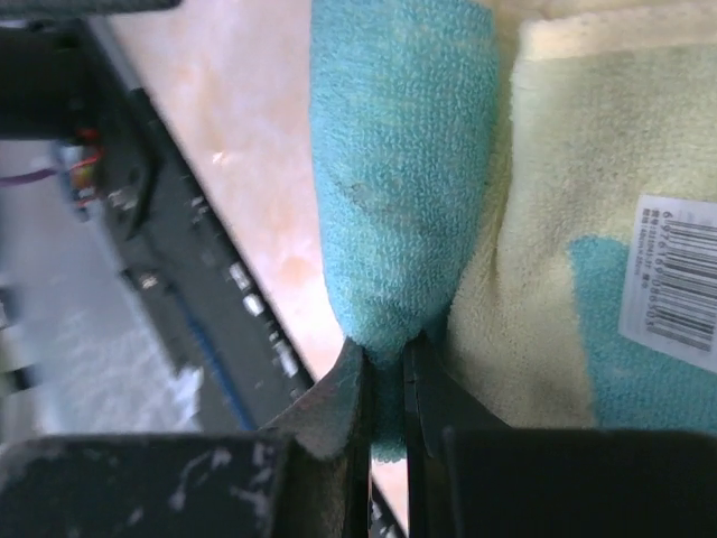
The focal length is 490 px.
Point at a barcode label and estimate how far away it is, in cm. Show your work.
Position in the image: (695, 246)
Opposite edges: (671, 340), (693, 223)
Size in pixels = √((693 - 671)² + (340 - 223)²) = 119 px
Real size ≈ 2.3 cm
Distance = focal length · real size / size in pixels = 490 · 2.3 / 119 = 9.5 cm
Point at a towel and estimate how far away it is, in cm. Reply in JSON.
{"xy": [401, 50], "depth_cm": 9.9}
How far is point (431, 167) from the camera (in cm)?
10.7
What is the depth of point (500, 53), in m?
0.109
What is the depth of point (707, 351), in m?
0.092
